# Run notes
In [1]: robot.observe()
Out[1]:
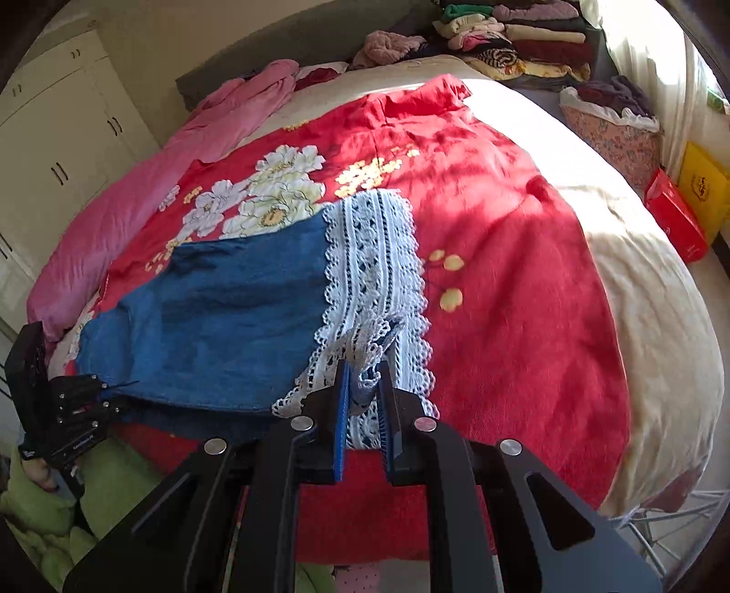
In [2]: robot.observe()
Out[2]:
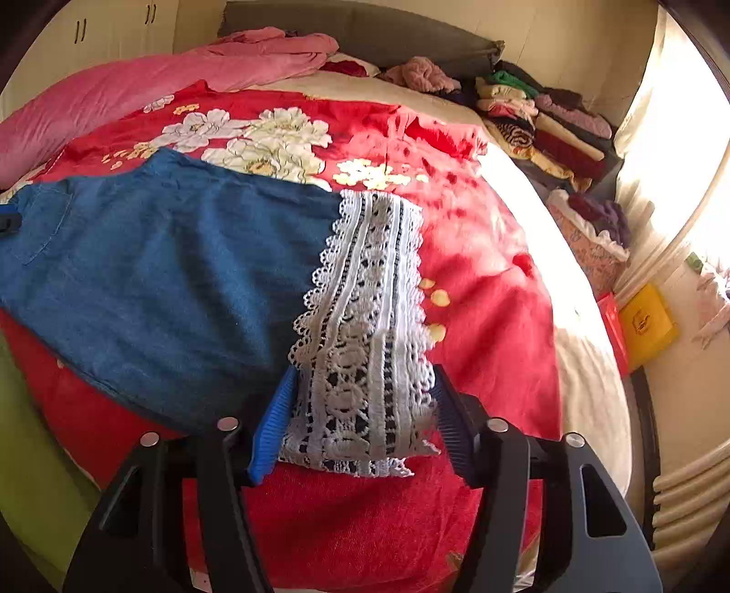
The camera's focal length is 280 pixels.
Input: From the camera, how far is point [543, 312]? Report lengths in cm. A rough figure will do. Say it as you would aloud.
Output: Twenty-two centimetres
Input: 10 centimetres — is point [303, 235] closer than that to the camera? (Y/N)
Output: N
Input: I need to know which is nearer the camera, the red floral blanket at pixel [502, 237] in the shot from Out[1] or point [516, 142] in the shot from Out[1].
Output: The red floral blanket at pixel [502, 237] in the shot from Out[1]
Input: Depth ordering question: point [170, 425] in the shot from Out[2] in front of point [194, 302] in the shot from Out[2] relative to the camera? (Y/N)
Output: Y
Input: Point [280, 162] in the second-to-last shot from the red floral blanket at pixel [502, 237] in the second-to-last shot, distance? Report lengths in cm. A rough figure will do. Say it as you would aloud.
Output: Forty-one centimetres
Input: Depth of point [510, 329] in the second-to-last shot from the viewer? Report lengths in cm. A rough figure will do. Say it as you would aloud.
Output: Sixteen centimetres
